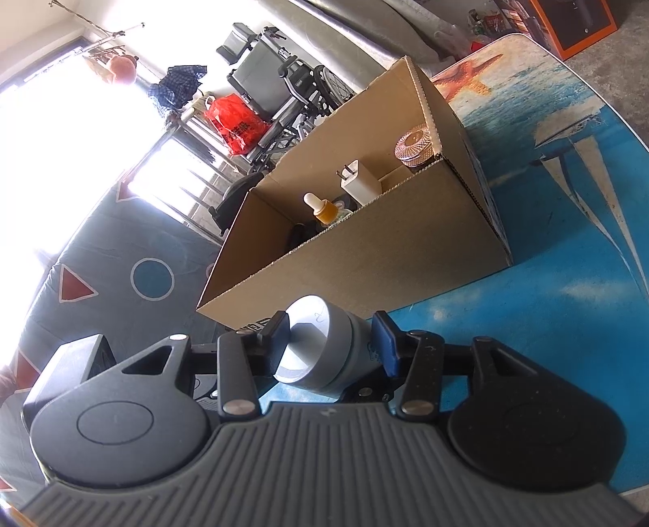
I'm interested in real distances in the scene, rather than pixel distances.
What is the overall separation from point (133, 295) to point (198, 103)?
150.4 centimetres

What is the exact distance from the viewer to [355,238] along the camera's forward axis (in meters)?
0.187

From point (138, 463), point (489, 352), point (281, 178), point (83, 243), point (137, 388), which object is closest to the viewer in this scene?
point (138, 463)

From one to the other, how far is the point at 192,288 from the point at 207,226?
1.466 feet

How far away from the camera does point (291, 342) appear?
13.2cm

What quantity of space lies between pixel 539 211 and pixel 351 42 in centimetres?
124.7

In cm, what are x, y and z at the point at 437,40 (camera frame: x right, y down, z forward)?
(50.7, -98.5, 111.7)

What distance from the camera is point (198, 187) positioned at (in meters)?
1.822

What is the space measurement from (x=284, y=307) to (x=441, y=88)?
1.405 feet

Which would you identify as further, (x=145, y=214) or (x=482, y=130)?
(x=145, y=214)

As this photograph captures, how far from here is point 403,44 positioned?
1.061m

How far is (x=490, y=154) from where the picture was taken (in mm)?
276

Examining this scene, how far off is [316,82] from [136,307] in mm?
1453

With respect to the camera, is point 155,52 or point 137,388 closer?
point 137,388

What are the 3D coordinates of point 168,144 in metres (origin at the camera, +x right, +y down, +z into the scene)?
(-1.073, -0.693, 1.719)

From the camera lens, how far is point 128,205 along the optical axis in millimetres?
1345

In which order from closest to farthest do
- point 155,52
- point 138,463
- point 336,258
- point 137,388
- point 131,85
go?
point 138,463
point 137,388
point 336,258
point 131,85
point 155,52

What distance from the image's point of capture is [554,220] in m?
0.179

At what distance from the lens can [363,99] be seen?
32.5 centimetres

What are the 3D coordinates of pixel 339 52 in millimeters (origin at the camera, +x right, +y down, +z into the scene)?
(40, -857, 1117)

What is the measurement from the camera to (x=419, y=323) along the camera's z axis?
233 mm

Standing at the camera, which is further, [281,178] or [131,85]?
[131,85]

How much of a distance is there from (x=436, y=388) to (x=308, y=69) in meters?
1.843
